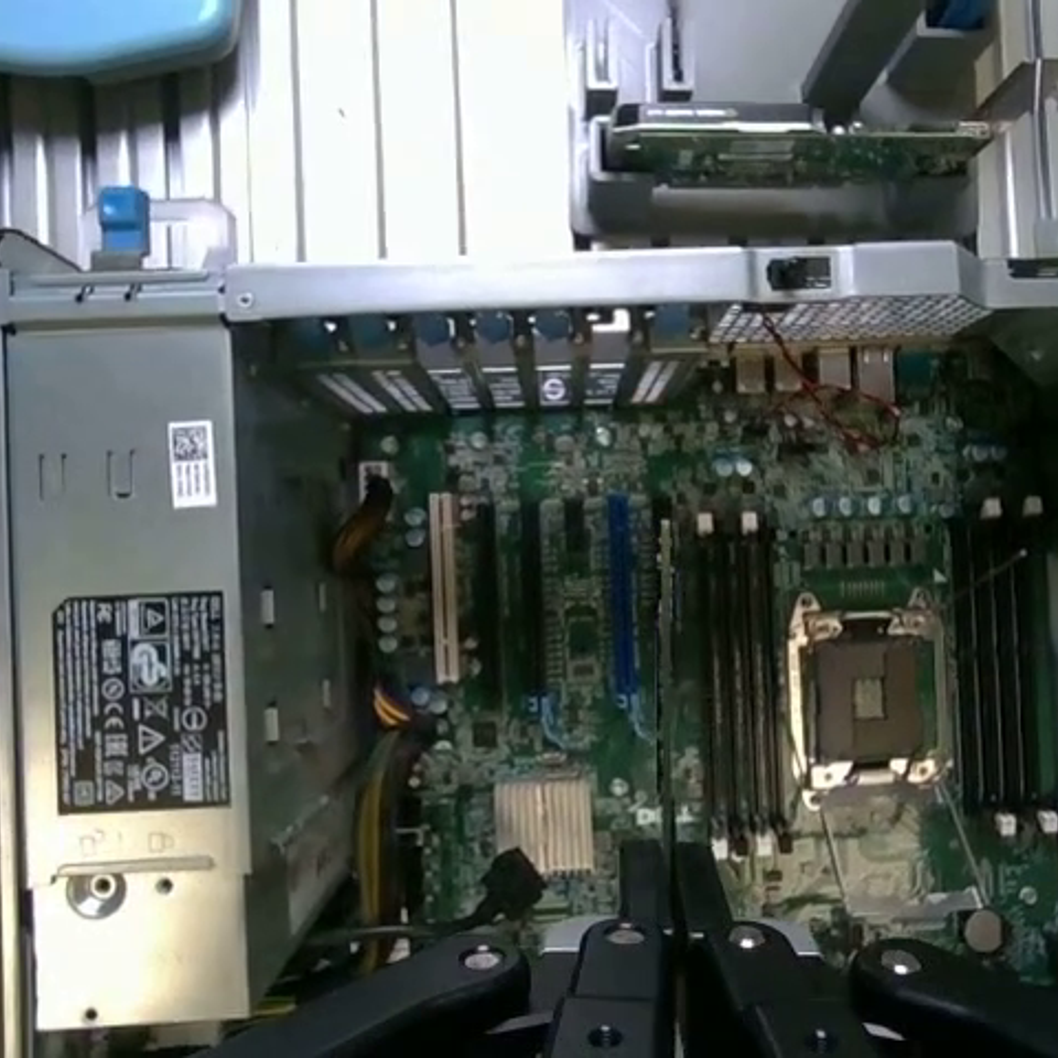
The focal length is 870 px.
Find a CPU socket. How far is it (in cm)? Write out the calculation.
Position in the image: (869, 726)
Edges: (861, 612), (873, 783)
Size in pixels = sqrt((873 - 861)^2 + (783 - 612)^2) = 171 px
Physical size ≈ 8.1 cm
Depth = focal length * physical size / size in pixels = 870 * 8.1 / 171 = 41.2 cm
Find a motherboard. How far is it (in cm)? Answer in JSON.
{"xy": [726, 618], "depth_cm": 41.1}
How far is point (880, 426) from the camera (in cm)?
41.9
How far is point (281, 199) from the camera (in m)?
0.426
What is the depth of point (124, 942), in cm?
25.4
